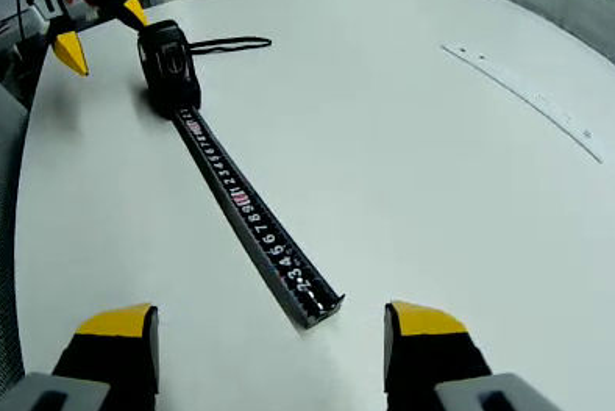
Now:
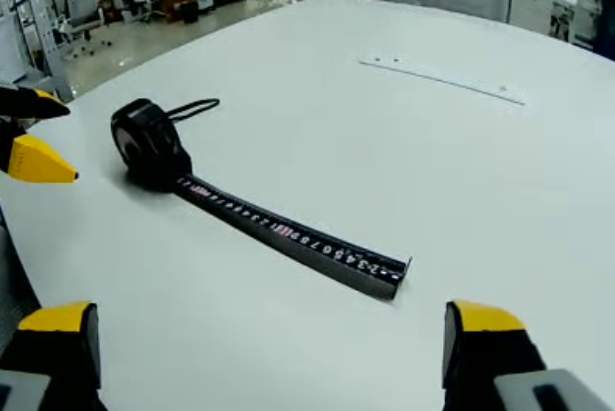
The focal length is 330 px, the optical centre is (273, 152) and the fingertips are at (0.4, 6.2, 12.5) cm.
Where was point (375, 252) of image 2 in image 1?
[314, 267]
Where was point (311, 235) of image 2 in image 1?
[264, 215]
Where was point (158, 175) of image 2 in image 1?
[164, 99]
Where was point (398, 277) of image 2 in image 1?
[322, 310]
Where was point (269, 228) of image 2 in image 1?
[228, 190]
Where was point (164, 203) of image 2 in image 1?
[158, 128]
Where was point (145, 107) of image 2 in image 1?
[167, 29]
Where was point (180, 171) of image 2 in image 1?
[187, 101]
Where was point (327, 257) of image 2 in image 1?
[262, 247]
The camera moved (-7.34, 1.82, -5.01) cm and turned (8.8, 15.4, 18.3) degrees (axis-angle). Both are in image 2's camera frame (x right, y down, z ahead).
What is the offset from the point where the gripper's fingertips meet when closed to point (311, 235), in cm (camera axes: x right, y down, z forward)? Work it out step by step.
Match in image 1: (264, 215)
Lens distortion: small
Without the rotation = (264, 215) rotated by (-8.8, -15.4, -18.3) degrees = (202, 287)
Disparity in x = 202 - 311 = -109 px
Pixels from centre = 202 - 273 = -71 px
Depth = (focal length × move right - pixels from centre × move ahead) / disparity = (330 × (-7.34) - (-71) × (-5.01)) / (-109) = (-2422.2 - 355.71) / (-109) = -2777.91 / (-109) = 25.5 cm
Right of the camera ≈ 3.0 cm
Down from the camera ≈ 6.6 cm
Offset = (right, down, depth) - fingertips = (3.0, 6.6, 25.5) - (0.4, 6.2, 12.5) = (2.6, 0.4, 13.0) cm
Is that point where the fingertips would close? no
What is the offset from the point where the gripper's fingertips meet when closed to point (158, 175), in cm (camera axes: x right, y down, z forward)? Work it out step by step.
Match in image 1: (164, 99)
Lens distortion: small
Without the rotation = (164, 99) rotated by (-8.8, -15.4, -18.3) degrees = (50, 203)
Disparity in x = 50 - 158 = -108 px
Pixels from centre = 50 - 273 = -223 px
Depth = (focal length × move right - pixels from centre × move ahead) / disparity = (330 × (-7.34) - (-223) × (-5.01)) / (-108) = (-2422.2 - 1117.23) / (-108) = -3539.43 / (-108) = 32.8 cm
Right of the camera ≈ -12.0 cm
Down from the camera ≈ 2.4 cm
Offset = (right, down, depth) - fingertips = (-12.0, 2.4, 32.8) - (0.4, 6.2, 12.5) = (-12.4, -3.8, 20.3) cm
Is that point where the fingertips would close? no
